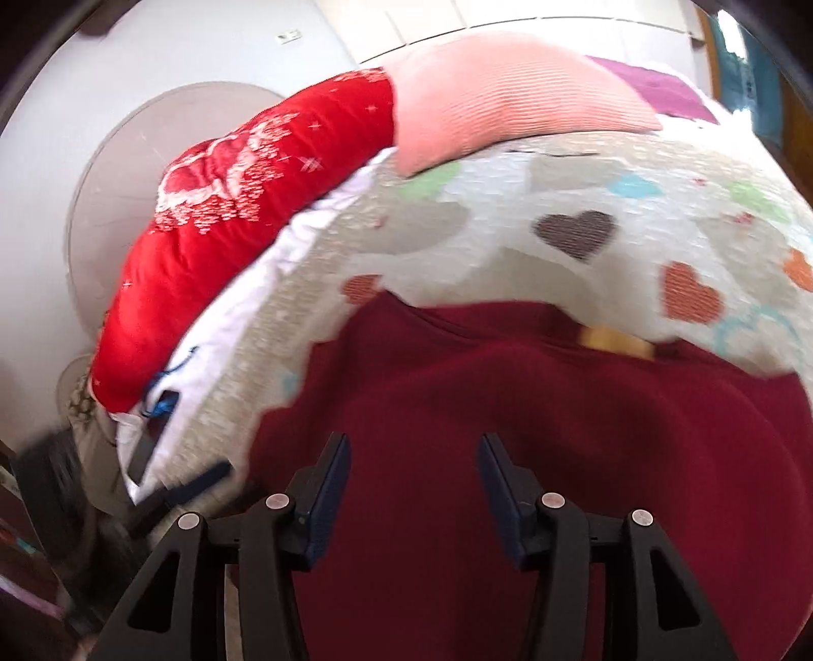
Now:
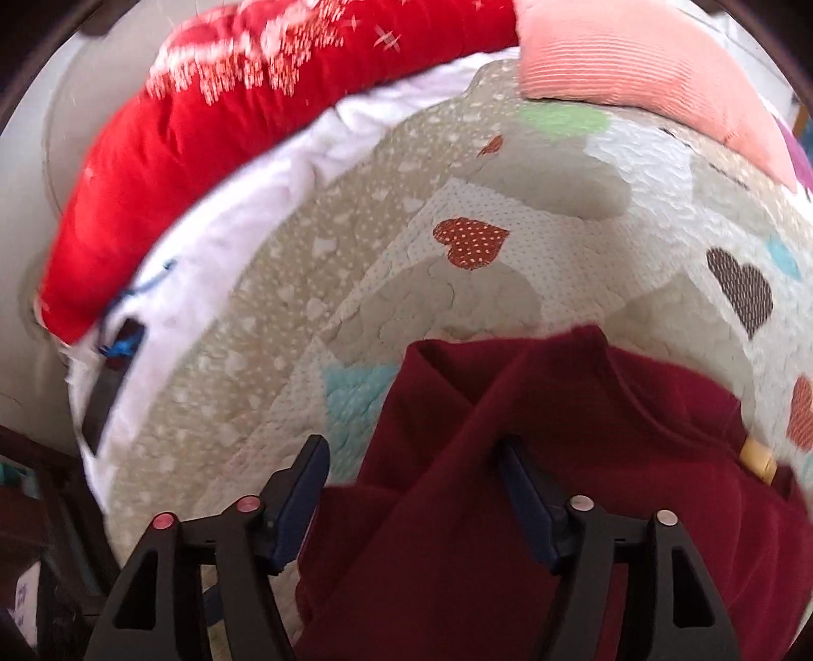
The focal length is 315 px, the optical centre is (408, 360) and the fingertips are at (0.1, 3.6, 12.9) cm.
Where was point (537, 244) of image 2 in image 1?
[399, 275]
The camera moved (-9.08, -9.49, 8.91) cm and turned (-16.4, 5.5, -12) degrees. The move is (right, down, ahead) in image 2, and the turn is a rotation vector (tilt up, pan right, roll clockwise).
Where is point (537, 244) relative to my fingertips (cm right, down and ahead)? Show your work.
Same point in image 1: (399, 275)
Lens distortion: too large to triangulate
Estimated depth ≈ 17.2 cm
Right of the camera ≈ 7.9 cm
Down from the camera ≈ -7.1 cm
Offset = (right, down, depth) − fingertips = (7.9, -7.1, 17.2) − (0.1, 3.6, 12.9) = (7.8, -10.7, 4.3) cm
Between the fingers? no
